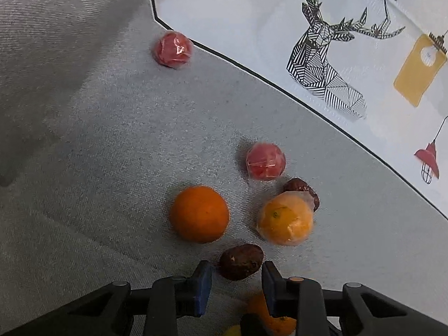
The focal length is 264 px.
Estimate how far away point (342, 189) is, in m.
0.254
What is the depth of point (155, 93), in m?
0.198
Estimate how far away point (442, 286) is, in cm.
29.9
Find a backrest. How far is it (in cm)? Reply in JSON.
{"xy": [246, 13], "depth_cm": 25.6}
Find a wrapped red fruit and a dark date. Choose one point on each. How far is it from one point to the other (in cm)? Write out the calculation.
Wrapped red fruit: at (266, 161), depth ≈ 19.4 cm
Dark date: at (241, 261), depth ≈ 17.3 cm
Difference in the image plane ≈ 7.2 cm
Depth difference = 19.4 − 17.3 = 2.1 cm
Straight-line distance = √(difference in the image plane² + depth difference²) = √(7.2² + 2.1²) = 7.5 cm
